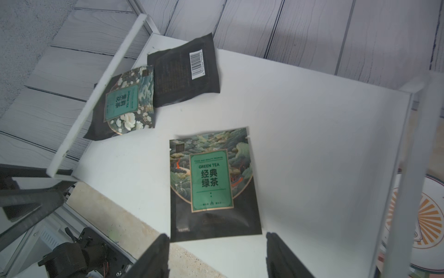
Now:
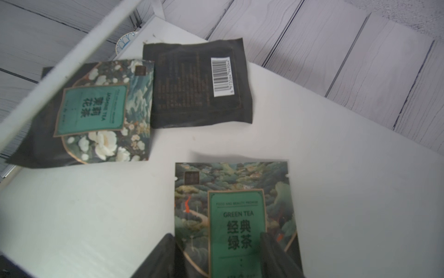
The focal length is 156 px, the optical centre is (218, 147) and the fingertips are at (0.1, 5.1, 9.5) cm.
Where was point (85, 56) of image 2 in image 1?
[113, 71]
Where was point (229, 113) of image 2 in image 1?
[202, 88]
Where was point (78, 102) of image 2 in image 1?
[113, 99]
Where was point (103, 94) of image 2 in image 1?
[125, 92]
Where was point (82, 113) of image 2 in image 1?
[116, 105]
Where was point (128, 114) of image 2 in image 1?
[140, 101]
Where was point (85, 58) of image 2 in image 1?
[113, 72]
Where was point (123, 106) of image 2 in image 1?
[137, 97]
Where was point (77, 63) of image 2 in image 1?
[110, 76]
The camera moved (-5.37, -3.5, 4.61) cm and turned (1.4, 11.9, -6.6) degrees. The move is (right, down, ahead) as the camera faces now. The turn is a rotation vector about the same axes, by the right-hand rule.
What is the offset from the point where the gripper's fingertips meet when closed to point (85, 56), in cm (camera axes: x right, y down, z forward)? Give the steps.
Match in image 1: (113, 71)
Lens distortion: small, but non-square pixels can throw off triangulation
Depth: about 10.1 cm
Right of the camera: about -8.7 cm
Down from the camera: about -5.5 cm
From the fingertips = (right, down, depth) - fingertips = (-8.7, -5.5, 10.1) - (0.1, 5.1, 9.5) = (-8.8, -10.6, 0.6) cm
Between the fingers? no
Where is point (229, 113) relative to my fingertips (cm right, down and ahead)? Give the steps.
Match in image 1: (202, 88)
Lens distortion: small
Corrected for the turn = (202, 88) rotated by (-1.4, -11.9, 6.6) degrees = (175, 87)
Parallax in x = 175 - 229 = -54 px
Pixels from centre = 175 - 218 = -43 px
Depth = (focal length * move right - pixels from centre * move ahead) / parallax = (156 * (-5.37) - (-43) * 4.61) / (-54) = (-837.72 - (-198.23)) / (-54) = -639.49 / (-54) = 11.8 cm
Right of the camera: about 0.8 cm
Down from the camera: about -2.4 cm
From the fingertips = (right, down, depth) - fingertips = (0.8, -2.4, 11.8) - (0.1, 5.1, 9.5) = (0.7, -7.5, 2.3) cm
Between the fingers? no
